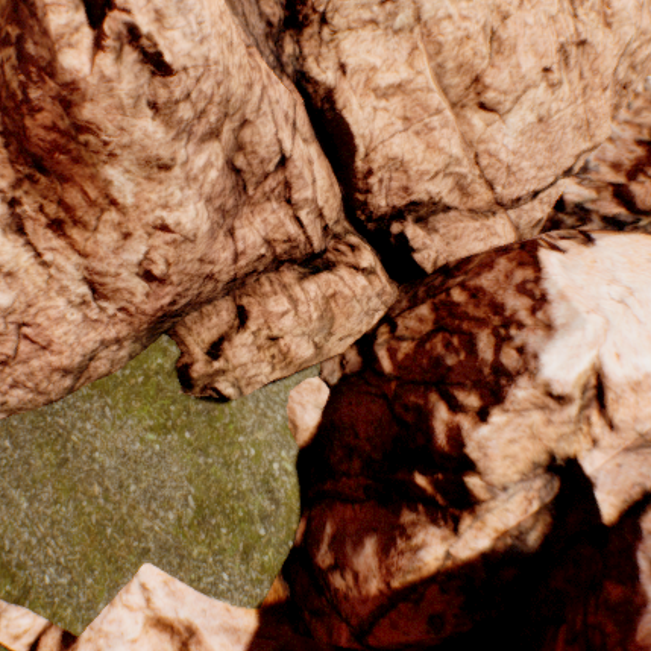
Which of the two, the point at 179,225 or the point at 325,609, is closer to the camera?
the point at 179,225

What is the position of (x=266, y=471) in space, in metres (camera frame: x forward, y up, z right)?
(6.53, -1.93, -0.81)

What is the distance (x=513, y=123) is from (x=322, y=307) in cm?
364

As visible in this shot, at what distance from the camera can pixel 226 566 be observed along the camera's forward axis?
20.6 ft

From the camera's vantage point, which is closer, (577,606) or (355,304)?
(577,606)

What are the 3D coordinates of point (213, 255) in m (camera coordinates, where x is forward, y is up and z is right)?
(5.72, 0.85, -1.37)

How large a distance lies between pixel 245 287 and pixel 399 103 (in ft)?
9.99

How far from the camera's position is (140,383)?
6405 mm

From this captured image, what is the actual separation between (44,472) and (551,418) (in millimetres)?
6244

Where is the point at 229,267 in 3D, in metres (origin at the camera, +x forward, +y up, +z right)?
(6.02, 0.73, -1.22)

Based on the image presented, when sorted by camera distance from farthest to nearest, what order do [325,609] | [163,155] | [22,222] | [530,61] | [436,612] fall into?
1. [530,61]
2. [325,609]
3. [436,612]
4. [22,222]
5. [163,155]

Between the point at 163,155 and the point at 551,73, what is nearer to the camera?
the point at 163,155

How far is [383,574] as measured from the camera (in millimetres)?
5548

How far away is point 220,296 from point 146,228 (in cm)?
153

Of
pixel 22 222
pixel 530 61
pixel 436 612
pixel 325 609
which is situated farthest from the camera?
pixel 530 61

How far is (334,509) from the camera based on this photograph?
6.24 m

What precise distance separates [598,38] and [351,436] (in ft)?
20.6

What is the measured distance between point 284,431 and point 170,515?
5.92ft

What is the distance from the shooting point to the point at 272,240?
6.18m

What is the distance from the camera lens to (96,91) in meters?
4.06

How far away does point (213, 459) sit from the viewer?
21.0ft

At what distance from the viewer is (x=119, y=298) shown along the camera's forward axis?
5.72m

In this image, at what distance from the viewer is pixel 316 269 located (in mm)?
6705
